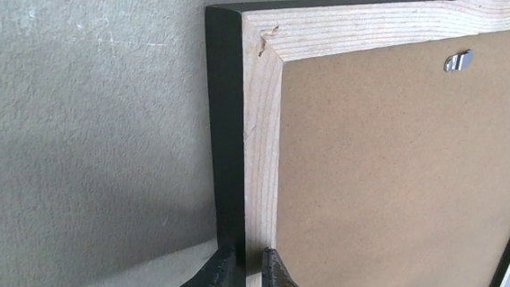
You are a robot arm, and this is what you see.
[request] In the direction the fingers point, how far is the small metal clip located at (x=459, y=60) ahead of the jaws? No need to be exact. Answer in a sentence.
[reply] For the fingertips to be even with the small metal clip located at (x=459, y=60), the arm must advance 10 cm.
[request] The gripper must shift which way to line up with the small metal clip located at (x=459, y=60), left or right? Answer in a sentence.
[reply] The small metal clip located at (x=459, y=60) lies to the gripper's right.
